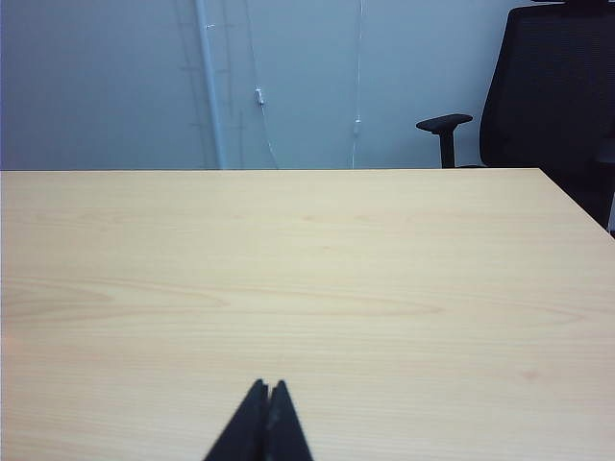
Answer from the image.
[request] Could you work out the distance between the spot at pixel (183, 66) and the chair seen at (553, 95)?
Options: 2.53 m | 1.39 m
[reply] 1.39 m
[request] Could you work out the distance between the spot at pixel (143, 412) and the spot at pixel (74, 62)?
Options: 0.90 m | 4.32 m | 0.41 m | 1.98 m
[reply] 1.98 m
[request] Could you work out the distance between the spot at pixel (572, 21) and the spot at pixel (426, 300)?
Options: 4.25 m | 1.36 m | 2.41 m | 0.77 m
[reply] 1.36 m
[request] Could you work out the distance between the spot at pixel (543, 82) and the spot at pixel (349, 32)?
Options: 0.72 m | 1.57 m
[reply] 0.72 m
[request] Checking: how far is the chair seen at (553, 95) from my camera right now?
Options: 0.32 m | 0.67 m | 1.40 m
[reply] 1.40 m
[request] The spot at pixel (183, 66) or the spot at pixel (426, 300), which one's closer?
Options: the spot at pixel (426, 300) | the spot at pixel (183, 66)
[reply] the spot at pixel (426, 300)
[request] Estimate depth: the spot at pixel (349, 32).
Options: 1.68 m | 1.01 m
[reply] 1.68 m
[request] What is the depth separation between the spot at pixel (143, 412) and the spot at pixel (74, 62), the farther of the two?
Options: 2.54 m | 1.56 m | 0.95 m
[reply] 1.56 m
